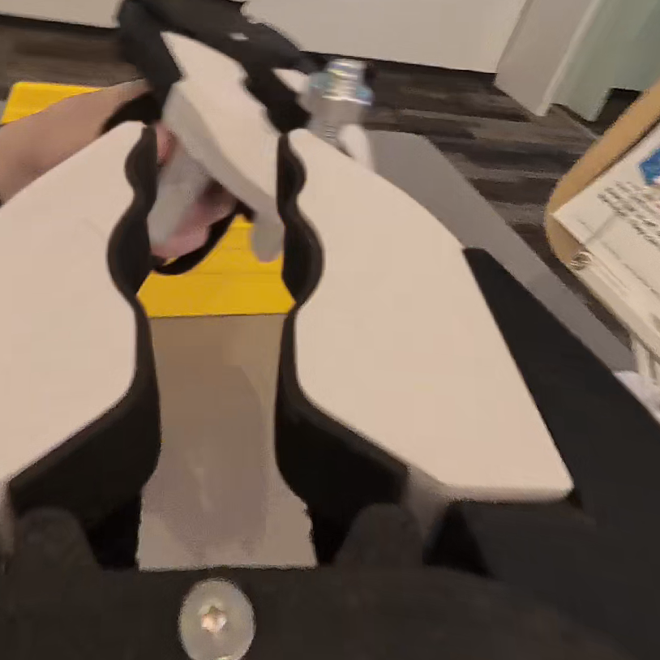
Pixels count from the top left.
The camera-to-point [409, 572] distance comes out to six centimetres.
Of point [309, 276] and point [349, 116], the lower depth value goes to point [309, 276].
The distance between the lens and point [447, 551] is seven centimetres.
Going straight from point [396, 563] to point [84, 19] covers three hundred eight centimetres.
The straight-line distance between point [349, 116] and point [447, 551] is twelve centimetres.
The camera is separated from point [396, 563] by seven centimetres.
